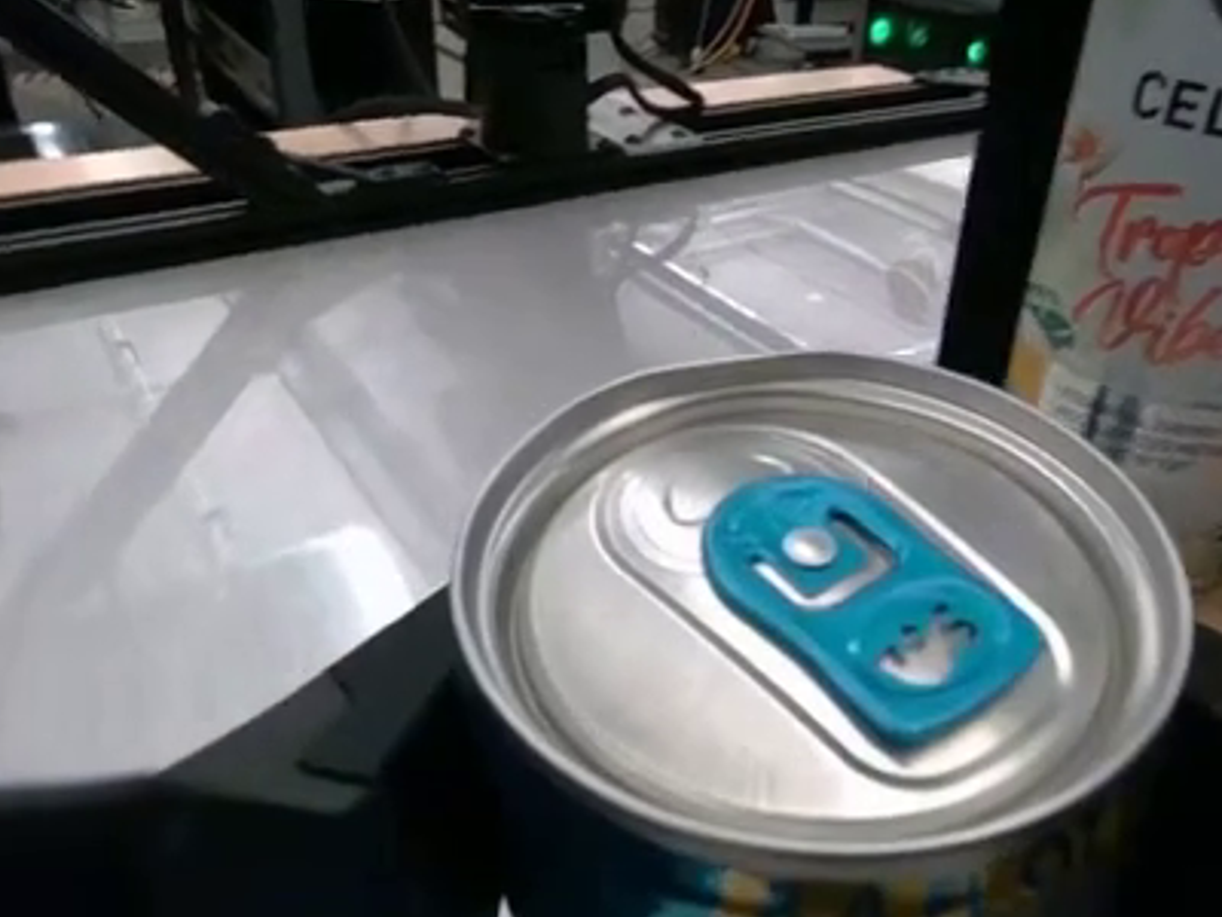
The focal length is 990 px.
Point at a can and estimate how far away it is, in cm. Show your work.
Position in the image: (823, 597)
Endpoints: (468, 672), (1180, 672)
Apparent size = 1180 − 468 = 712 px
Physical size ≈ 4.8 cm
Depth = focal length × physical size / apparent size = 990 × 4.8 / 712 = 6.7 cm
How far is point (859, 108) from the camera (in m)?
0.682
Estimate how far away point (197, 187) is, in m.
0.447
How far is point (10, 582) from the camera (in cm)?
25.1
